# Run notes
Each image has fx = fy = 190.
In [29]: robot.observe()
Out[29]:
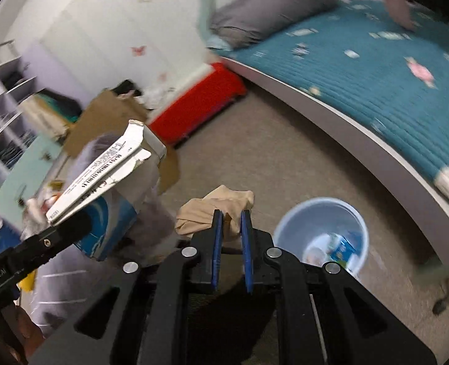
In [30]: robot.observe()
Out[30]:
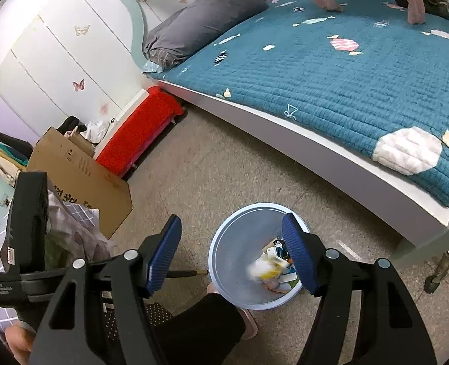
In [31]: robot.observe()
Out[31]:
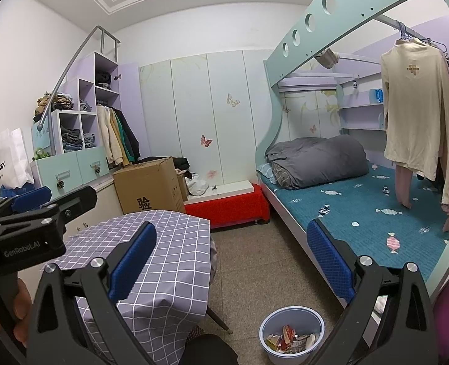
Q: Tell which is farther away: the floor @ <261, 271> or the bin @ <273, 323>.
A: the floor
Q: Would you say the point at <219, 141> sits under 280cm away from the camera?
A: yes
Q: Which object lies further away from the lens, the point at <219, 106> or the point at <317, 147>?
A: the point at <219, 106>
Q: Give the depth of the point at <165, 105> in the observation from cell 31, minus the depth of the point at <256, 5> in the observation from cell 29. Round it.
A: 109cm
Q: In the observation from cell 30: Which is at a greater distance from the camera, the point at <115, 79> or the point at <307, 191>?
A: the point at <115, 79>
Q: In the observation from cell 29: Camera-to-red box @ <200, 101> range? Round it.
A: 139cm
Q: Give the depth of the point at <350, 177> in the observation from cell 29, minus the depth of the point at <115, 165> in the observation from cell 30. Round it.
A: -70cm
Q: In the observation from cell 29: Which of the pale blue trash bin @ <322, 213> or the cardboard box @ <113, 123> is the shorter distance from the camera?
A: the pale blue trash bin
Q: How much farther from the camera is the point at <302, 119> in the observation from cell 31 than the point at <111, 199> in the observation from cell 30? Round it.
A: 79cm
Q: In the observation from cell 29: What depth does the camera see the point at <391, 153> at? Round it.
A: 26cm
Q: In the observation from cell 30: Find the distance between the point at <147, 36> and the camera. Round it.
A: 112cm
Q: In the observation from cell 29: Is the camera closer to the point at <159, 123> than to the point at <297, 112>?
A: no
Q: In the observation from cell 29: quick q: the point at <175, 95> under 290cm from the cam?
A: yes
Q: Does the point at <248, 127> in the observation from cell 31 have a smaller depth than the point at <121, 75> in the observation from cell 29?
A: no
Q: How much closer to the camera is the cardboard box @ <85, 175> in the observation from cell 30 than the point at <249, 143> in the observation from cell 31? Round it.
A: 102cm
